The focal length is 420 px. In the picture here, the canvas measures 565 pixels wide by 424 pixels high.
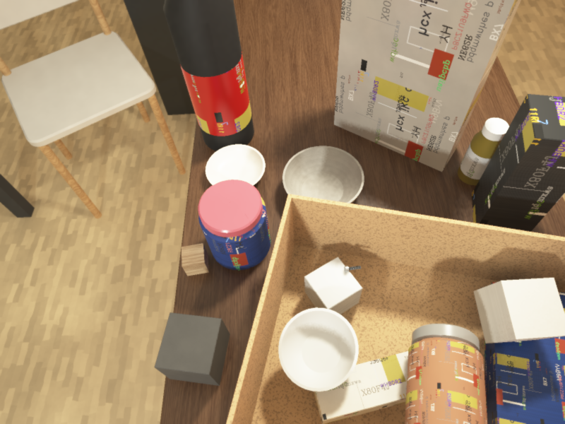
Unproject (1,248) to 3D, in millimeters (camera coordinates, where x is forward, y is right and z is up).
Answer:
(1652, -1101, -142)

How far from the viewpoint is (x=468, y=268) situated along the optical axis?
1.779 ft

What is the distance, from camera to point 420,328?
43.6 centimetres

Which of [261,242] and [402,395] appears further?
[261,242]

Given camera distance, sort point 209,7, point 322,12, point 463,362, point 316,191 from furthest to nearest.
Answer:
point 322,12 > point 316,191 > point 209,7 > point 463,362

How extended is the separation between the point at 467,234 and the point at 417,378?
17.4 centimetres

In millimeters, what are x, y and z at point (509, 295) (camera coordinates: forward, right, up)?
(426, 229, -84)

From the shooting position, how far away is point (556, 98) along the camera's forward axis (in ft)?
1.510

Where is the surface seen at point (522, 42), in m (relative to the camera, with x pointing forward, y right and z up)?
(2.143, 1.220, 0.862)

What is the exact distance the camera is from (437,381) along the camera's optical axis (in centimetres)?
38.7

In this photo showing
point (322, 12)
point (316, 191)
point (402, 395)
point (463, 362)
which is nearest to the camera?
point (463, 362)

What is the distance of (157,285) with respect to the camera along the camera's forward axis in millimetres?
1530

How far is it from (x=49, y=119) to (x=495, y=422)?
1443mm

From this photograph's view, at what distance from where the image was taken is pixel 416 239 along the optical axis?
51.3cm

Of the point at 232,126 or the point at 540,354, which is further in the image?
the point at 232,126

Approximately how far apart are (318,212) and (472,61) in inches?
9.90

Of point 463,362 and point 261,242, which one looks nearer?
point 463,362

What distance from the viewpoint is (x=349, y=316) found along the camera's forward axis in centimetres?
53.6

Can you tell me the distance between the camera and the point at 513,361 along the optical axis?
0.459 meters

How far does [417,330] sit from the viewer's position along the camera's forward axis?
439 mm

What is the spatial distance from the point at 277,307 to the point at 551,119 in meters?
0.371

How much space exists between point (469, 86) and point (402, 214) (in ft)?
0.616

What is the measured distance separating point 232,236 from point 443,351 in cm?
25.9
